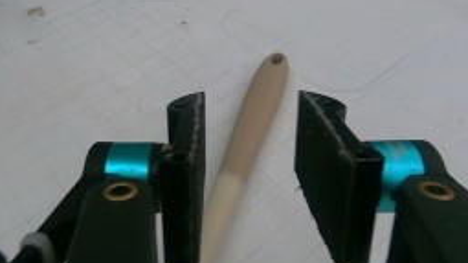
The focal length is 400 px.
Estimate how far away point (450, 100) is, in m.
0.26
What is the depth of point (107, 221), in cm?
6.1
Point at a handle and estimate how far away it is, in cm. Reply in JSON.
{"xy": [261, 102], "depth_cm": 25.3}
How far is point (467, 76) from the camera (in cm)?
27.6
